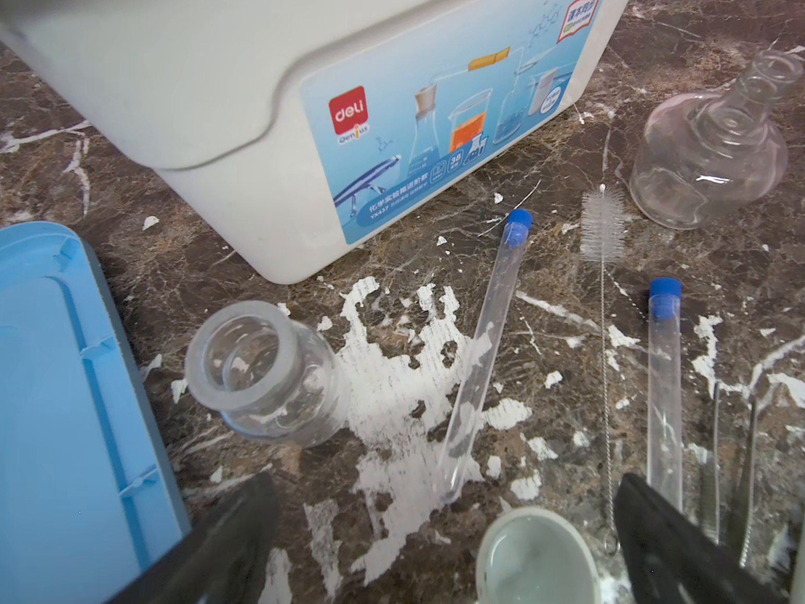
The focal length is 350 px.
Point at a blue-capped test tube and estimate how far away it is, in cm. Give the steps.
Pixel: (481, 350)
Edge pixels: (441, 501), (518, 209)
Apparent span = sqrt((518 - 441)^2 + (501 - 209)^2) = 302 px
Physical span: about 15.9 cm
Depth = focal length * physical span / apparent span = 350 * 15.9 / 302 = 18.4 cm
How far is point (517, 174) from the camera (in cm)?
25.6
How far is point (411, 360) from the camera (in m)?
0.196
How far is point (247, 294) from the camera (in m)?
0.210
